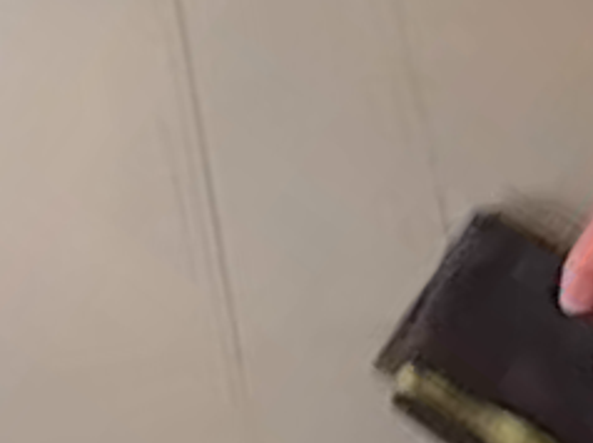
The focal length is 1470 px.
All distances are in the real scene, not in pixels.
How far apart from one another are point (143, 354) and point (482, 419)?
14.8 cm

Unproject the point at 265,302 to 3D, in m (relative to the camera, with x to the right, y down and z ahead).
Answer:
(-0.014, 0.036, 0.654)

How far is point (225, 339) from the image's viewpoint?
64.7cm

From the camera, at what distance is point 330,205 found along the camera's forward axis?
0.68 metres

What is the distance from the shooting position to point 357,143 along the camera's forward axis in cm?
68.8

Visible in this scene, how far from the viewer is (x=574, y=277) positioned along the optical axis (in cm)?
52.8

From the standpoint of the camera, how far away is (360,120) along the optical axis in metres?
0.69

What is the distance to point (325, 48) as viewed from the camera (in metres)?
0.70

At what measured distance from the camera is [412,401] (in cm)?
61.1

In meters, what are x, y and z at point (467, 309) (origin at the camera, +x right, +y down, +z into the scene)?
(0.072, 0.037, 0.621)

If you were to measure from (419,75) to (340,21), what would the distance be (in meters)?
0.05

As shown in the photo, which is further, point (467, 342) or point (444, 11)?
point (444, 11)

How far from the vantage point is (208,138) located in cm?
67.2

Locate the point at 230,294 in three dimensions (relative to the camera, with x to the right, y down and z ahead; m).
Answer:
(-0.029, 0.032, 0.652)

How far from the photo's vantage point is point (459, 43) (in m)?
0.71

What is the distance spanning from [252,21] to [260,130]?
0.05 metres

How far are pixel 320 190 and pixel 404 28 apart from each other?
3.68 inches

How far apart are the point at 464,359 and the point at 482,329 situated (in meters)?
0.01

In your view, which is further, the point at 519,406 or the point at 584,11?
the point at 584,11

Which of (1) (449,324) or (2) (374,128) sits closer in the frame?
(1) (449,324)

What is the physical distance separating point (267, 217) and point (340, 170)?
42mm
